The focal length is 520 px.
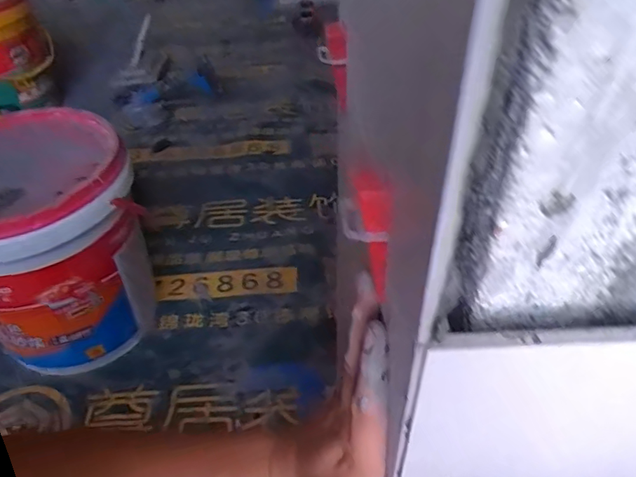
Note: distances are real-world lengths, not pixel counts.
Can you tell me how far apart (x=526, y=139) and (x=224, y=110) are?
51.75 inches

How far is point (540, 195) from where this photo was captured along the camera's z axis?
0.587 ft

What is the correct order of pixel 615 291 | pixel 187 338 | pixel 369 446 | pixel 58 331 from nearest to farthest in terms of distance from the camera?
pixel 615 291
pixel 369 446
pixel 58 331
pixel 187 338

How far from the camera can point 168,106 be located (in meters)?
1.326

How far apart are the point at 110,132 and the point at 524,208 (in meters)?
0.722

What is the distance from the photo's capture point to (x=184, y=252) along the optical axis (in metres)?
1.055

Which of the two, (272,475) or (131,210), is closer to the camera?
(272,475)

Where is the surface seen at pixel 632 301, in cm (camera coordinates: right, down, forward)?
(12.9, 2.6, 21.9)

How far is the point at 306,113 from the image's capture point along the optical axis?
4.774 feet

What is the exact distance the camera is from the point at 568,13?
0.456 feet

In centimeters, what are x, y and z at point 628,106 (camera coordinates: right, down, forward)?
(9.2, -3.9, 15.8)

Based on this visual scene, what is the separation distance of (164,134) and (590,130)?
4.282ft

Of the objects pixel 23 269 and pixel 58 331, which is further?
pixel 58 331

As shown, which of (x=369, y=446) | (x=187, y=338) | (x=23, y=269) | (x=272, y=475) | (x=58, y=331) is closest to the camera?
(x=369, y=446)

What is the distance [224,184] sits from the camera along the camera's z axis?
1210 millimetres

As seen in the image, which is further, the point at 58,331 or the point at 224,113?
the point at 224,113

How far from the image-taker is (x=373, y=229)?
0.805 feet

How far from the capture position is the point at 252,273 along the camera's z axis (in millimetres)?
995

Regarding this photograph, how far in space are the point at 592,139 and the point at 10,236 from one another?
0.648 meters

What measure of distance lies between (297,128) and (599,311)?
1.263 metres

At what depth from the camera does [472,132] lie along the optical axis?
0.139 meters

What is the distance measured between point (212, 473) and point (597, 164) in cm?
28.6

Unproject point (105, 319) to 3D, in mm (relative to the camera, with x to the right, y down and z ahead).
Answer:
(-332, 126, 791)
